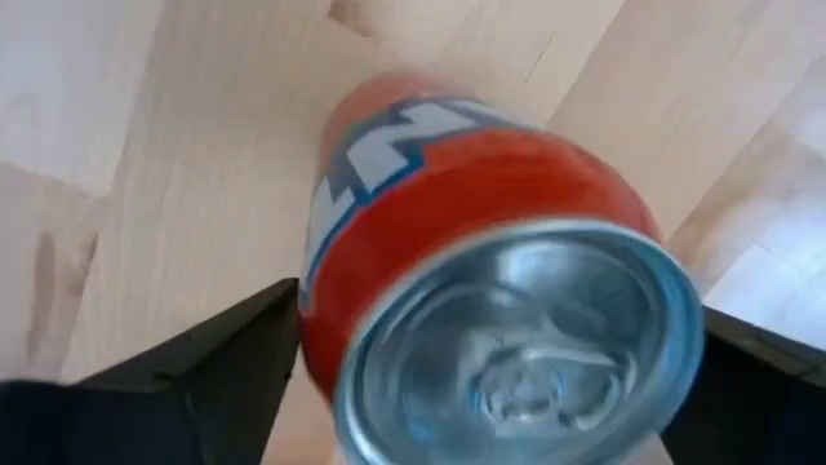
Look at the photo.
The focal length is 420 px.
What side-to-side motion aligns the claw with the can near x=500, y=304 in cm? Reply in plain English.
About 0.4 cm to the right, I think.
